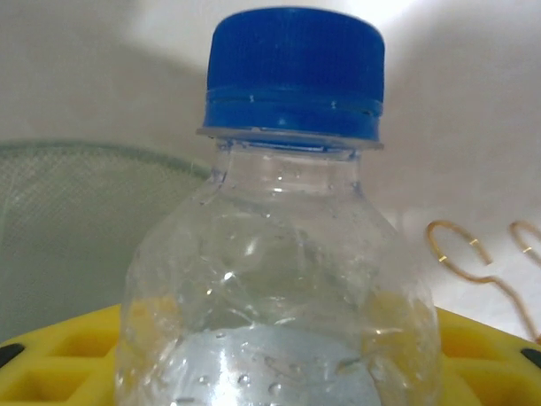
1. ok so point (x=448, y=176) and point (x=309, y=82), which one is further away from the camera in this shot
point (x=448, y=176)
2. Give me the range from the camera to point (x=441, y=152).
31.7 centimetres
3. Compared with the blue cap at (x=293, y=71), is point (x=187, y=179) closer to the camera?
no
4. the depth at point (x=438, y=276)?
48.2 centimetres
5. Now find how far point (x=298, y=167) is from the blue cap at (x=293, y=71).
2.0 centimetres
6. How far away does point (x=21, y=200) sit from the point where this was shot?
18.9 centimetres
7. Find the distance between point (x=21, y=200) and point (x=438, y=276).
48.4 centimetres
